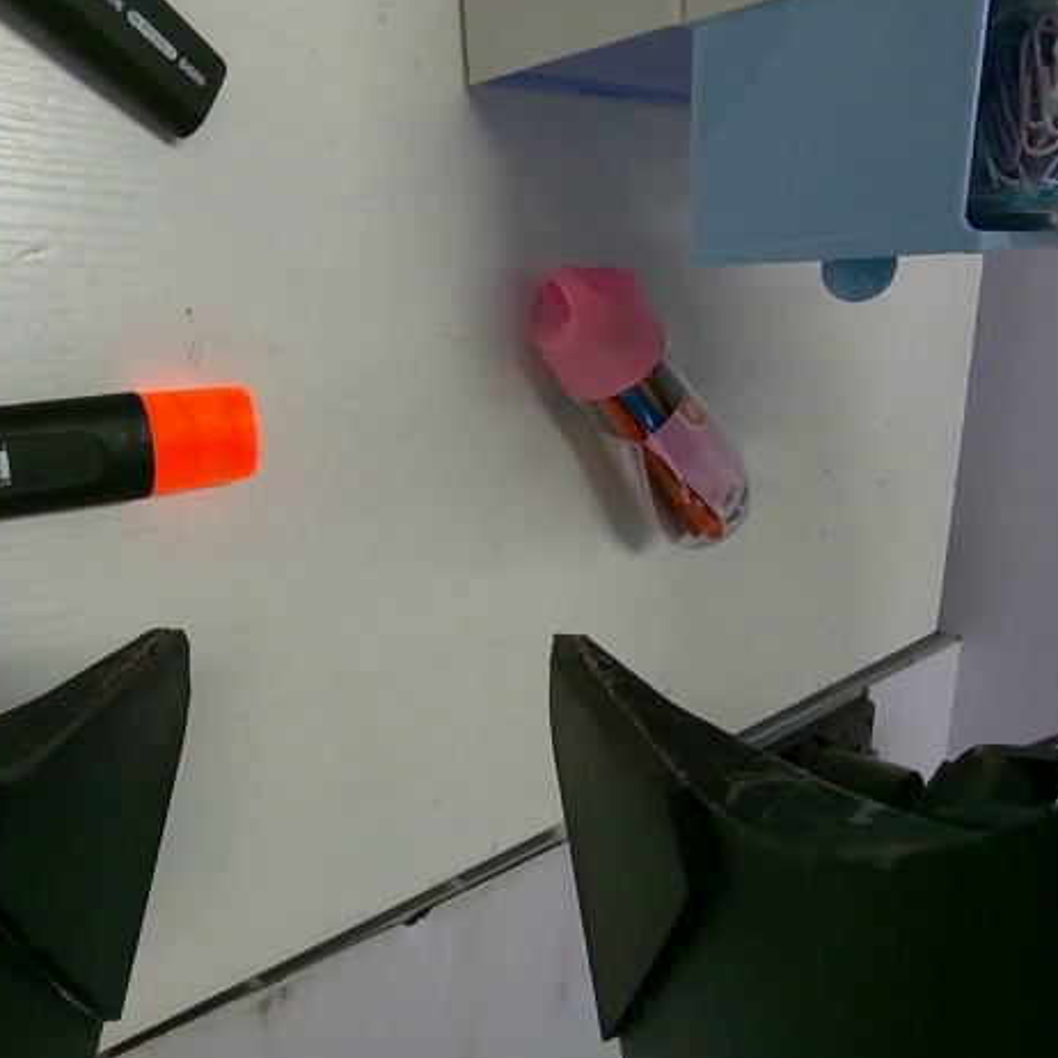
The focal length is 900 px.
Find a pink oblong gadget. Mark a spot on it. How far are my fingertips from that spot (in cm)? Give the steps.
Where the fingertips would meet: pixel (364, 653), depth ≈ 14.9 cm
Pink oblong gadget: pixel (601, 335), depth ≈ 31.5 cm
Forward = object depth − fingertip depth = 31.5 − 14.9 = 16.6 cm
Right of the fingertips ≈ 7.7 cm
Down from the fingertips ≈ -9.3 cm
Distance = √(forward² + right² + down²) = √(16.6² + 7.7² + (-9.3)²) = 20.5 cm
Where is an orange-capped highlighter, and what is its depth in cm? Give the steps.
Position in the image: (44, 456)
Opposite edges: (29, 403), (41, 512)
Apparent size = √((41 − 29)² + (512 − 403)²) = 110 px
Real size ≈ 2.6 cm
Distance = focal length × real size / apparent size = 900 × 2.6 / 110 = 21.3 cm
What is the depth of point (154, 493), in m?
0.24
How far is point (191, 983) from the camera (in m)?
0.28
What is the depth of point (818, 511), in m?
0.53
